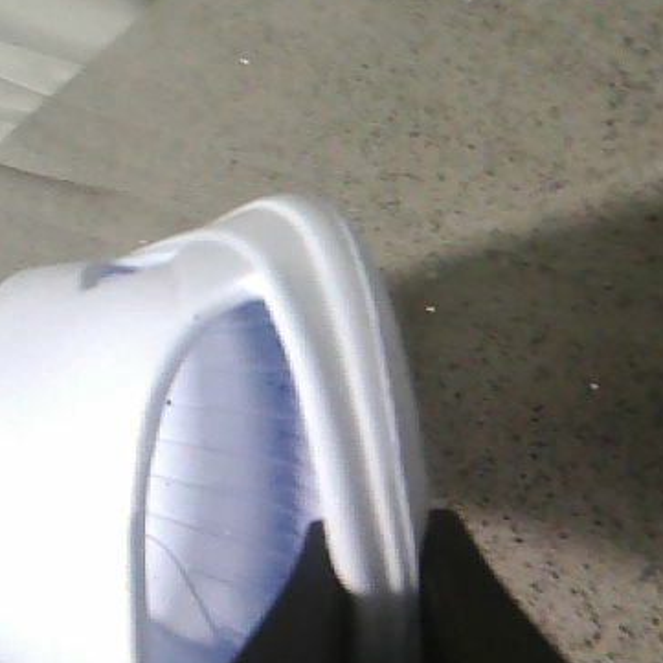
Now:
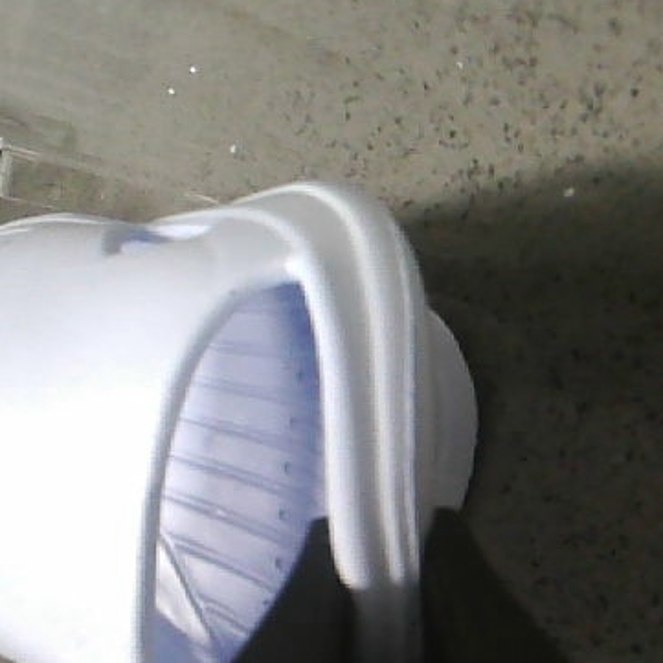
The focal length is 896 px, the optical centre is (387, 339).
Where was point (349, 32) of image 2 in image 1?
hidden
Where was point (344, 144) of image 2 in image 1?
hidden
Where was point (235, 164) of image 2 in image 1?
hidden
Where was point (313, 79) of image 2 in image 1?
hidden
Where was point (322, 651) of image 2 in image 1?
on the gripper
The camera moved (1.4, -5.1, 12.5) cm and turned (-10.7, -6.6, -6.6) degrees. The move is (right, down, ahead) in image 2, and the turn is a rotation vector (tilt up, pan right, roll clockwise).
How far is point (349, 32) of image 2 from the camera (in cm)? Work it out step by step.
Match in image 1: hidden, so can't triangulate
Depth by eye ≈ 31.8 cm
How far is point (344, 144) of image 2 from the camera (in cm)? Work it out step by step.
Match in image 1: hidden, so can't triangulate
Depth by eye ≈ 30.5 cm
